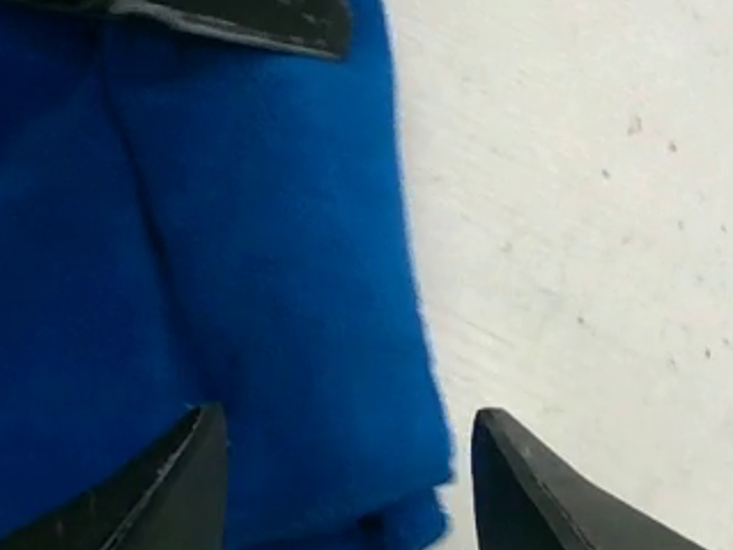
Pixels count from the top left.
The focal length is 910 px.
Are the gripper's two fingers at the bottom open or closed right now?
Open
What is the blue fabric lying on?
A pale, speckled surface
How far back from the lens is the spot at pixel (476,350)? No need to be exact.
Roughly 11 in.
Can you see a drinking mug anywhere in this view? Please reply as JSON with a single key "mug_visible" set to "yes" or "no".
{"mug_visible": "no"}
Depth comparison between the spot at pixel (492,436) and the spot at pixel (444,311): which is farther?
The spot at pixel (444,311).
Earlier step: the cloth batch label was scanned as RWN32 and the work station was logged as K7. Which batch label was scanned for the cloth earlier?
RWN32
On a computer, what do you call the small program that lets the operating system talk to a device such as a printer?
A device driver
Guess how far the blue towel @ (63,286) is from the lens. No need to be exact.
Roughly 8 in.
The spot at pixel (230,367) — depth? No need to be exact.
Roughly 8 in.
